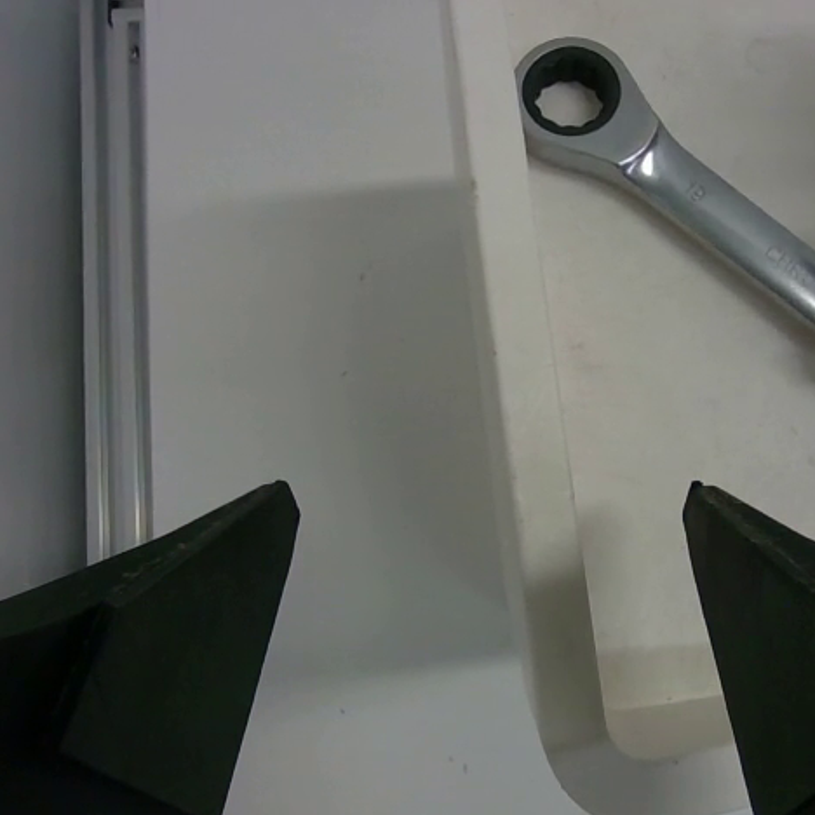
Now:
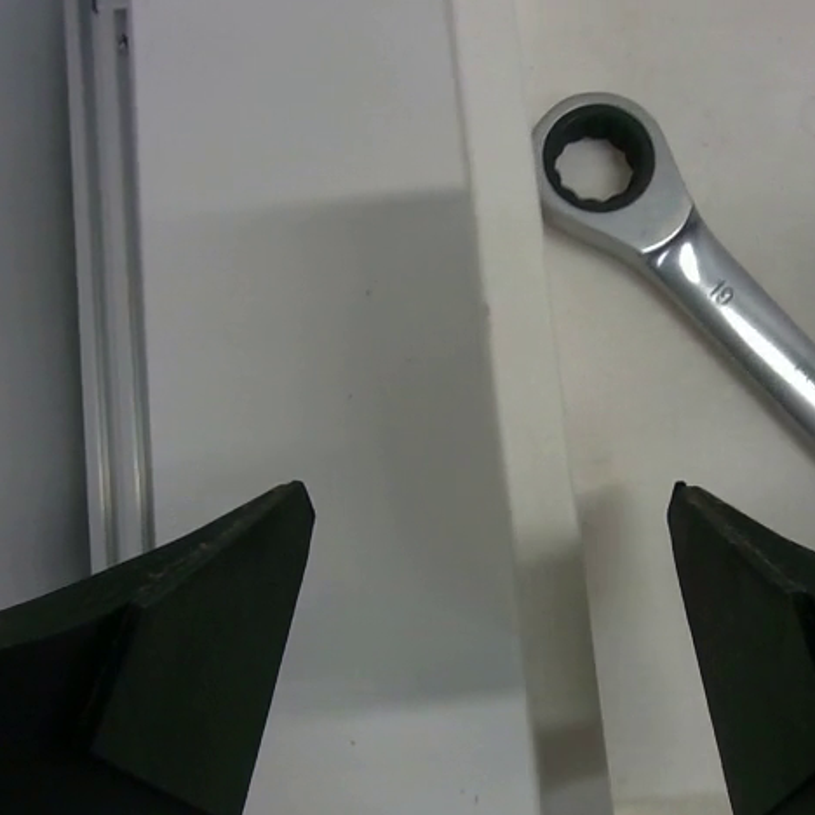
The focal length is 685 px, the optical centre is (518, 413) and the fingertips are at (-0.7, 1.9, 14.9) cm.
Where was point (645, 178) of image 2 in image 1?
[613, 105]
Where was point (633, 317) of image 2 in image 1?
[611, 224]
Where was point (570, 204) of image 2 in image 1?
[551, 132]
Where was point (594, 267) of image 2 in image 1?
[574, 181]
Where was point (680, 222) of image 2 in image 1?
[649, 135]
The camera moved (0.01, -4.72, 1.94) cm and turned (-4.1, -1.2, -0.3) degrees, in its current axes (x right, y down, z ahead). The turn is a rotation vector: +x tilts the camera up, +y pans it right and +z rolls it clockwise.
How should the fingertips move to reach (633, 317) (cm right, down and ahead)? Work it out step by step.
In image 1: (611, 224)
Lens distortion: small
Corrected for the turn = (611, 224) rotated by (4.1, 1.2, 0.3) degrees = (629, 170)
Parallax in y = 170 - 317 = -147 px
Pixels from centre = 170 - 413 = -243 px
Depth = (focal length · move down - pixels from centre · move ahead) / parallax = (685 · (-4.72) - (-243) · 1.94) / (-147) = (-3233.2 - (-471.42)) / (-147) = -2761.78 / (-147) = 18.8 cm
Right of the camera = (x - centre x) · depth / focal length = (633 - 518) · 18.8 / 685 = 3.2 cm
Down from the camera = (y - centre y) · depth / focal length = (317 - 413) · 18.8 / 685 = -2.6 cm
Offset = (right, down, depth) - fingertips = (3.2, -2.6, 18.8) - (-0.7, 1.9, 14.9) = (3.9, -4.5, 3.9) cm
If I closed now, would that point be between the fingertips? no
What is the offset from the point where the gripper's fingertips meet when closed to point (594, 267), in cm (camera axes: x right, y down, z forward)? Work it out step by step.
In image 1: (574, 181)
Lens distortion: small
Corrected for the turn = (574, 181) rotated by (4.1, 1.2, 0.3) degrees = (592, 125)
Parallax in y = 125 - 267 = -142 px
Pixels from centre = 125 - 413 = -288 px
Depth = (focal length · move down - pixels from centre · move ahead) / parallax = (685 · (-4.72) - (-288) · 1.94) / (-142) = (-3233.2 - (-558.72)) / (-142) = -2674.48 / (-142) = 18.8 cm
Right of the camera = (x - centre x) · depth / focal length = (594 - 518) · 18.8 / 685 = 2.1 cm
Down from the camera = (y - centre y) · depth / focal length = (267 - 413) · 18.8 / 685 = -4.0 cm
Offset = (right, down, depth) - fingertips = (2.1, -4.0, 18.8) - (-0.7, 1.9, 14.9) = (2.8, -5.9, 3.9) cm
If I closed now, would that point be between the fingertips? no
